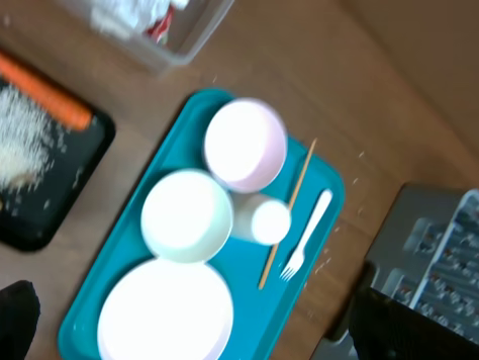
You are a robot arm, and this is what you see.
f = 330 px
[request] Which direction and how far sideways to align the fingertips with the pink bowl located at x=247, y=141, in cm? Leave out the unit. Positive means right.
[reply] +7.5
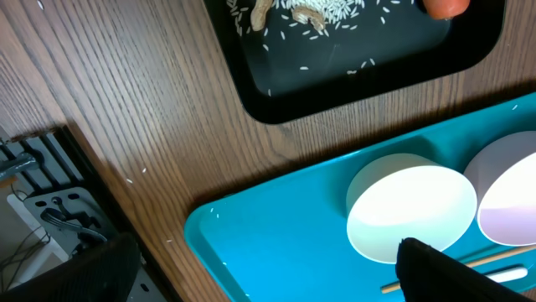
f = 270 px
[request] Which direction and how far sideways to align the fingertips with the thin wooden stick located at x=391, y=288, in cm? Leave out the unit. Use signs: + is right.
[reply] +17.1
